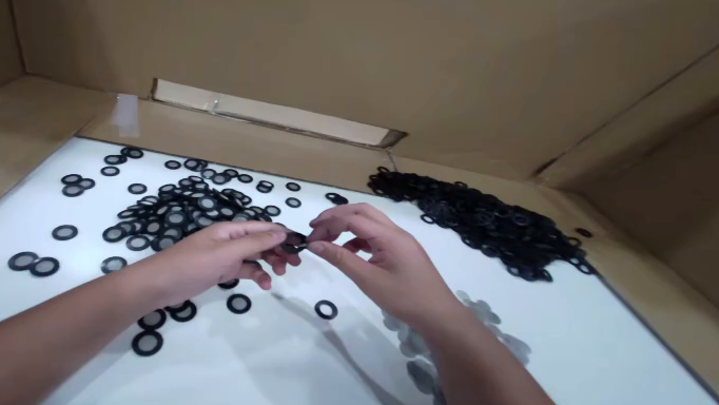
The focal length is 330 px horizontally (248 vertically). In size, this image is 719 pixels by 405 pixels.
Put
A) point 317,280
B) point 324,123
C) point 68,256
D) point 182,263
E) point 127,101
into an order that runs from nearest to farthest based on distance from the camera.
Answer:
point 182,263
point 68,256
point 317,280
point 127,101
point 324,123

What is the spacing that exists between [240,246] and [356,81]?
475mm

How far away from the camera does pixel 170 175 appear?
412 millimetres

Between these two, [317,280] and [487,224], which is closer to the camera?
[317,280]

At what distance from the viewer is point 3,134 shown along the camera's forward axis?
325 mm

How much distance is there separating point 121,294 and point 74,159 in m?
0.30

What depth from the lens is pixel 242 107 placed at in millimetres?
640

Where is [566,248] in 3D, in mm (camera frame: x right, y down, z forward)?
(309, 90, 660)

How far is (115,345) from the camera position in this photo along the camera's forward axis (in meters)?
0.25

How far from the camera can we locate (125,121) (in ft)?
1.46

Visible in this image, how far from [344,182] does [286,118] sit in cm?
24.5

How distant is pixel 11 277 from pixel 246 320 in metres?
0.22

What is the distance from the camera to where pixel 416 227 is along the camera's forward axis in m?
0.57

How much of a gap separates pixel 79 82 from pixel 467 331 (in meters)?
0.71

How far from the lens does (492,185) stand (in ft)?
2.57

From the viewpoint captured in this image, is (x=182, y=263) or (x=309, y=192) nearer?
(x=182, y=263)

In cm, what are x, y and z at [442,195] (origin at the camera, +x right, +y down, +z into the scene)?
(13.1, -1.8, 62.6)

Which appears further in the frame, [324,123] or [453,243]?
[324,123]

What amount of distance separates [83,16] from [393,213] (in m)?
0.66

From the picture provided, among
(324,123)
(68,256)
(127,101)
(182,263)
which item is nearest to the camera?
(182,263)

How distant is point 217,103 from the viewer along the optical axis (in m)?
0.61

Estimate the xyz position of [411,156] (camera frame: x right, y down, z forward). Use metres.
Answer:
(0.102, -0.128, 0.735)

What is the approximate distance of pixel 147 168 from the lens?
0.40 meters
